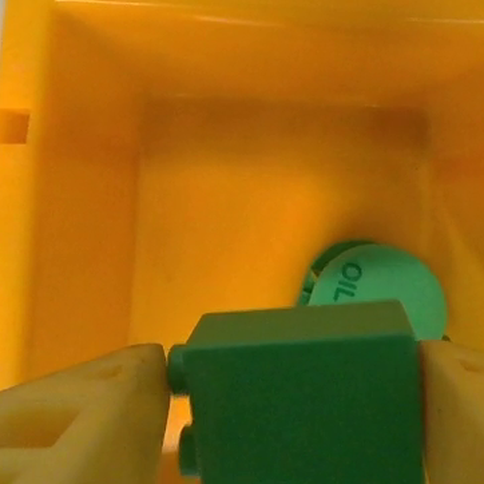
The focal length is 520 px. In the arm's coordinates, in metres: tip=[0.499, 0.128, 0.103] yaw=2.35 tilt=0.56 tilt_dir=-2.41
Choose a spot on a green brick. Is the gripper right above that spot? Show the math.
Green brick: at (294, 416)
Spot straight below the gripper: (291, 367)
Error right in the image ≈ 0.000 m
Error up in the image ≈ -0.006 m
Image right, in the arm's axes = (cos(yaw), sin(yaw)) = (cos(2.35), sin(2.35)) = (-0.703, 0.711)
Image up, in the arm's axes = (-sin(yaw), cos(yaw)) = (-0.711, -0.703)
Move = error right × image right + error up × image up = 0.000 × (-0.703, 0.711) + (-0.006) × (-0.711, -0.703) = (0.004, 0.004) m
Goal = tip + move = (0.499, 0.128) + (0.004, 0.004) = (0.503, 0.132) m
Distance to move = √(0.004² + 0.004²) = 0.006 m
Lined up (within 0.02 m)? 0.006 < 0.02, so yes
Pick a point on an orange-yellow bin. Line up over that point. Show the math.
Orange-yellow bin: at (67, 222)
Spot straight below the gripper: (291, 367)
Error right in the image ≈ -0.050 m
Error up in the image ≈ 0.027 m
Image right, in the arm's axes = (cos(yaw), sin(yaw)) = (cos(2.35), sin(2.35)) = (-0.703, 0.711)
Image up, in the arm's axes = (-sin(yaw), cos(yaw)) = (-0.711, -0.703)
Move = error right × image right + error up × image up = -0.050 × (-0.703, 0.711) + 0.027 × (-0.711, -0.703) = (0.016, -0.055) m
Goal = tip + move = (0.499, 0.128) + (0.016, -0.055) = (0.515, 0.073) m
Distance to move = √(0.016² + (-0.055)²) = 0.057 m
Lined up to begin with (within 0.02 m)? 0.057 ≥ 0.02, so no
